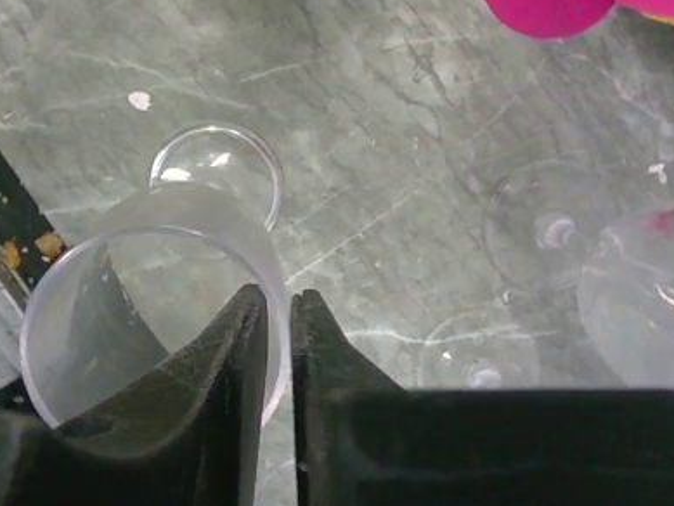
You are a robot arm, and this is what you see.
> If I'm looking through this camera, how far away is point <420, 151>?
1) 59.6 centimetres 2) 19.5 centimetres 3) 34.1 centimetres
3
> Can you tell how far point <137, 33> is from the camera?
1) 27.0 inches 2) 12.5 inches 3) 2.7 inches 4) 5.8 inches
2
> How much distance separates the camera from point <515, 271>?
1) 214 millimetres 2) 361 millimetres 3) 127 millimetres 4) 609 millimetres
2
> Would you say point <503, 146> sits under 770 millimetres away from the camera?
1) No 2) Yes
2
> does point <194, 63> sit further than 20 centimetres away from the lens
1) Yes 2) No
1
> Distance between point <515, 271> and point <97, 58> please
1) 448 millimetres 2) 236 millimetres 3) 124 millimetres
2
